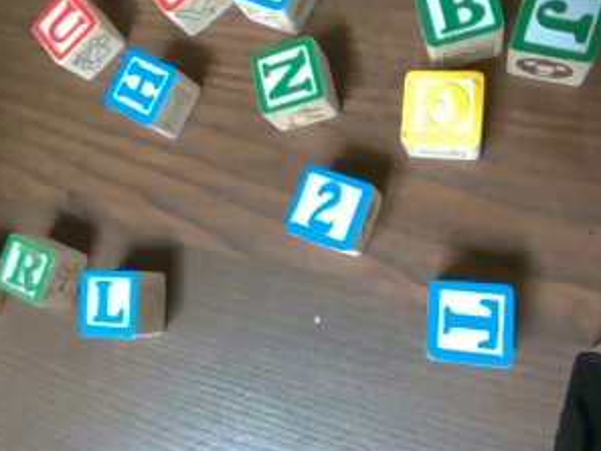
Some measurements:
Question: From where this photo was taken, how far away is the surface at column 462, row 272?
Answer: Depth: 11.4 inches.

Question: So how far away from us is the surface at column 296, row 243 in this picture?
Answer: Depth: 12.1 inches.

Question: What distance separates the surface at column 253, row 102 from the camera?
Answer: 12.6 inches, roughly.

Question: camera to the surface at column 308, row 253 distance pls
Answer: Close to 12.1 inches.

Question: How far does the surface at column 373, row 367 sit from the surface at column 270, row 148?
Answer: That's roughly 4.3 inches.

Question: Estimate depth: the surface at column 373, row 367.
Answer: About 11.6 inches from the camera.

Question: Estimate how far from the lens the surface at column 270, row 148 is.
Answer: Maybe 12.4 inches.

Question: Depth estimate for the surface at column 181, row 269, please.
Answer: 12.6 inches.

